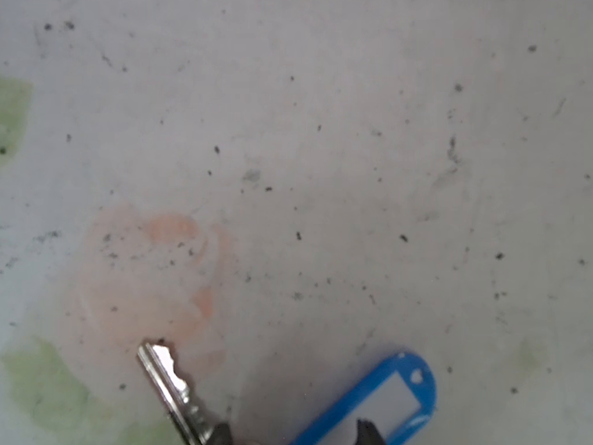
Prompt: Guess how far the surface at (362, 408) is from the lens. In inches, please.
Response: ~4.2 inches.

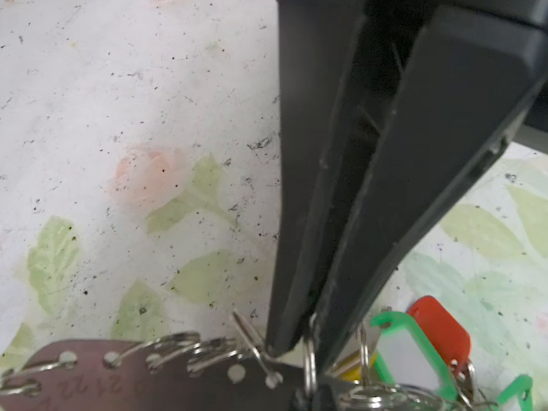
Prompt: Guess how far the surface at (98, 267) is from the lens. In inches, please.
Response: ~9.3 inches.

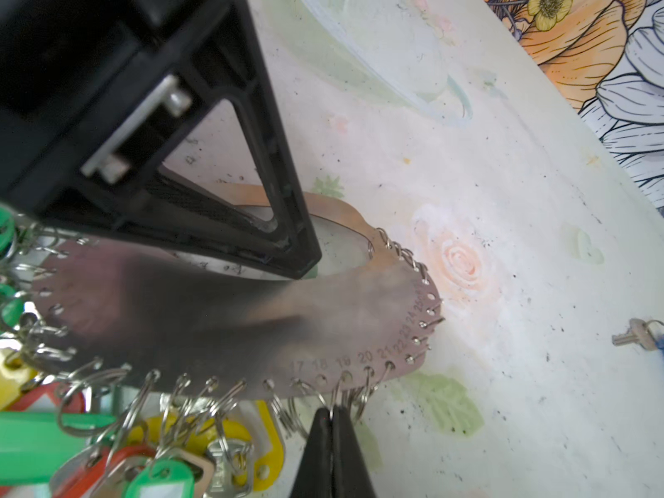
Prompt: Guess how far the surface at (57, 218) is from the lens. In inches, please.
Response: ~2.5 inches.

